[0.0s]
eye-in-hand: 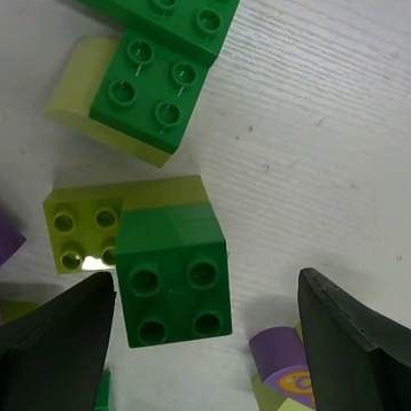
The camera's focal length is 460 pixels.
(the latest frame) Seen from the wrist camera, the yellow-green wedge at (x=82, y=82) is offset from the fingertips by 43 mm left.
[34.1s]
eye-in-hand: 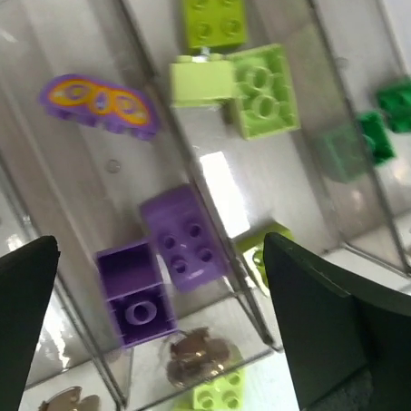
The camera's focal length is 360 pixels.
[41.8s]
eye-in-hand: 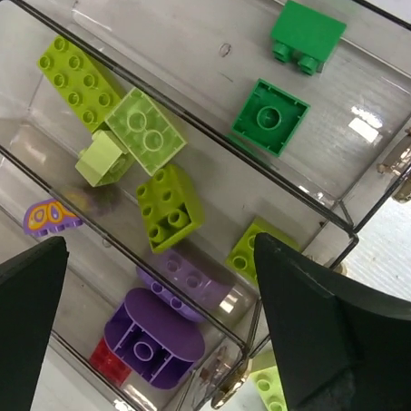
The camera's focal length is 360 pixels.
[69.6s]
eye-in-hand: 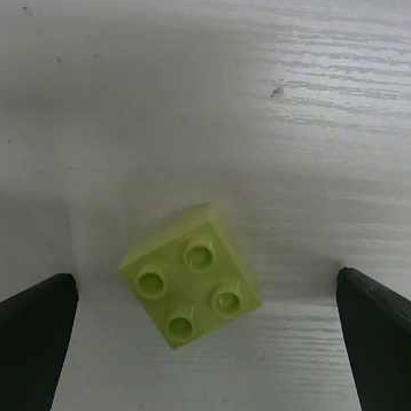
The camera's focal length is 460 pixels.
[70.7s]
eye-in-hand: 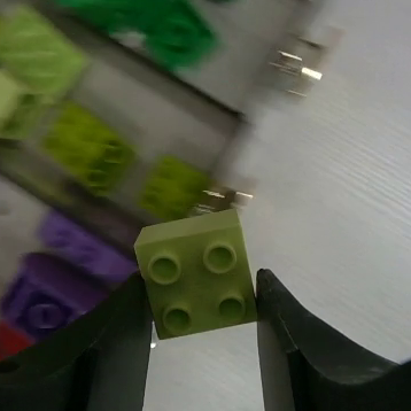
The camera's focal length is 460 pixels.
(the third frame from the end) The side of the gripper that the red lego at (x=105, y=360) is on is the left.
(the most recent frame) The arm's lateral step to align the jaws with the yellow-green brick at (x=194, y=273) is 3 mm left.
